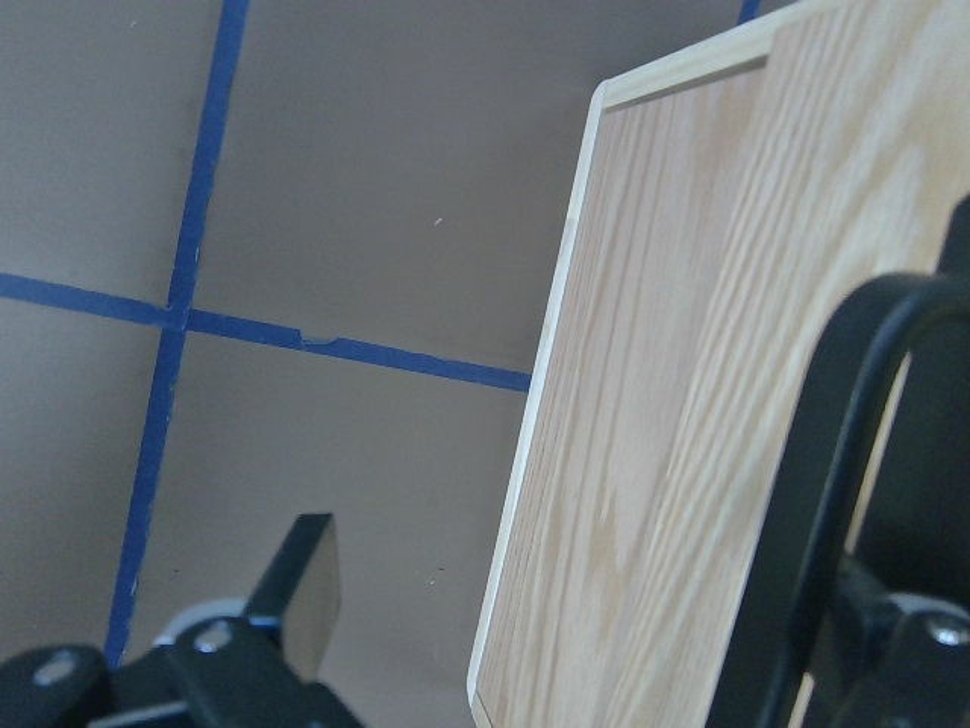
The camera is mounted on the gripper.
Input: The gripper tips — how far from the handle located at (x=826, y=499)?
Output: 0.065 meters
